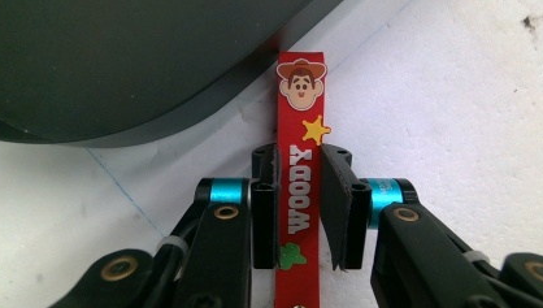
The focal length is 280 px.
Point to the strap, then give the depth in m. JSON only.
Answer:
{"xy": [302, 174], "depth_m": 0.089}

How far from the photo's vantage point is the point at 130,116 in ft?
0.360

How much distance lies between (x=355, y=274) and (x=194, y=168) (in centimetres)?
7.6

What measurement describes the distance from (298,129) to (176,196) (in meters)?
0.056

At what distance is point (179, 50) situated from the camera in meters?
0.112

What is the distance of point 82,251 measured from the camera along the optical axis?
10.8cm

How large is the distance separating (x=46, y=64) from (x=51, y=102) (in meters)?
0.015

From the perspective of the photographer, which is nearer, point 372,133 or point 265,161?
point 265,161

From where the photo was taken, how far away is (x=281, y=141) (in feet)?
0.287

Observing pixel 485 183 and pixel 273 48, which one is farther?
pixel 485 183

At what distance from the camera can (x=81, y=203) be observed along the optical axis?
109 mm

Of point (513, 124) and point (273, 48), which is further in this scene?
point (513, 124)

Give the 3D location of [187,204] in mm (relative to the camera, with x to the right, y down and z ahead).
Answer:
(-33, 20, 110)

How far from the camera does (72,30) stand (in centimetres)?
11.0

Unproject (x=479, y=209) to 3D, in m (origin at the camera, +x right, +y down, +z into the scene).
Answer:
(0.085, 0.023, 0.114)

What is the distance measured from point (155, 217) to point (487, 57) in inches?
5.94

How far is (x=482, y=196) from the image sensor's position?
0.114m

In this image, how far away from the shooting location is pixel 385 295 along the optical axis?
6.9cm
